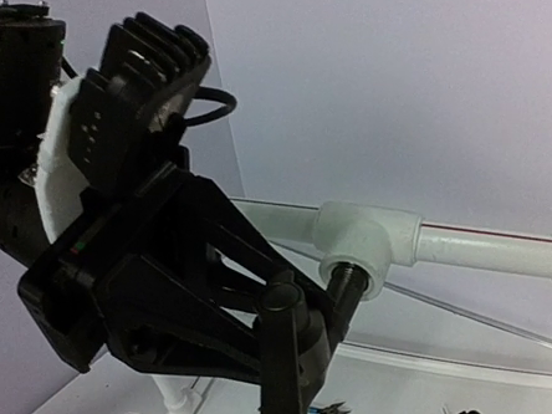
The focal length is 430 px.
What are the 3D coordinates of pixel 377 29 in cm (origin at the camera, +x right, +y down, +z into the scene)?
(13.7, -24.7, 54.6)

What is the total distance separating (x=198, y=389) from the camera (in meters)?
0.617

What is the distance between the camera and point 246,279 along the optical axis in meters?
0.200

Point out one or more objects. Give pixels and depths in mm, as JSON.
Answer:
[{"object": "tee socket", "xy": [369, 250], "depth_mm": 231}, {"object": "top pipe", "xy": [500, 250], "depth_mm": 218}, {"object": "faucet", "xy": [312, 352], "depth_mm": 157}]

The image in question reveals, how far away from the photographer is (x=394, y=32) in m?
0.533

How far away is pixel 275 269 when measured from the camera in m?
0.173

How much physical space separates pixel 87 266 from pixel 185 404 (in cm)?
52.6

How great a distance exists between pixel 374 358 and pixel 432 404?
0.396 feet

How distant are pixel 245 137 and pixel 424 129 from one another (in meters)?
0.372

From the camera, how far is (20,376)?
0.593 metres

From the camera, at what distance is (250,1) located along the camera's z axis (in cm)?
65.7

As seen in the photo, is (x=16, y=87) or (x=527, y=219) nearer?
(x=16, y=87)

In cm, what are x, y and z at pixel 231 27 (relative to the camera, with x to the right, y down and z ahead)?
(-8.1, -31.7, 71.3)

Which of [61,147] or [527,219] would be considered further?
[527,219]

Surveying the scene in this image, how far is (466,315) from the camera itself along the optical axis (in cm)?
66.0

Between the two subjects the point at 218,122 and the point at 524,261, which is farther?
the point at 218,122

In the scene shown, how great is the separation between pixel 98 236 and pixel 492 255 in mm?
202

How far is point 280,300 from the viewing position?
0.505 ft
